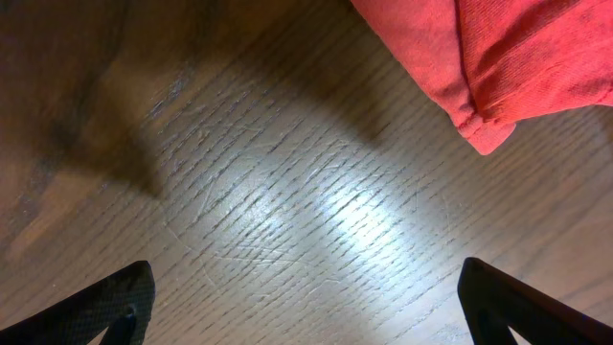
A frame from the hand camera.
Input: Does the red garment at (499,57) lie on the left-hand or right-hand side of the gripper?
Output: right
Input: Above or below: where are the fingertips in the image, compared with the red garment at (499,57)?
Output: below
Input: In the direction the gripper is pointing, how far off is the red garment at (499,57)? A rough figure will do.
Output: 3 centimetres
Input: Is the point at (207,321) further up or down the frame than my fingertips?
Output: down
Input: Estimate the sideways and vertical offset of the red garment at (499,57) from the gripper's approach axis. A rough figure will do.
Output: right: 6 centimetres, up: 6 centimetres
